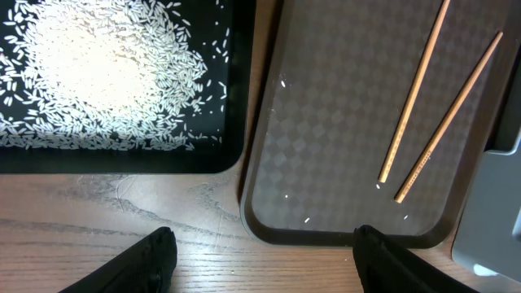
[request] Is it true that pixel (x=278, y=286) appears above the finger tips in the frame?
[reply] No
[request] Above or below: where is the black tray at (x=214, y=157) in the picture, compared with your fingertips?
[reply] Above
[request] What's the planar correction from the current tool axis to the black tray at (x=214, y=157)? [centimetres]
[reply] Left: 4.2 cm; down: 3.9 cm
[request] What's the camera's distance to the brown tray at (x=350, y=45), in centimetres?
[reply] 25.9 cm
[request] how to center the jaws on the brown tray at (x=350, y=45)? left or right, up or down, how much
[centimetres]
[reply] Right: 8.6 cm; up: 4.8 cm
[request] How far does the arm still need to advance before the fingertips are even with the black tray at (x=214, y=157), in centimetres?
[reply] 13.5 cm
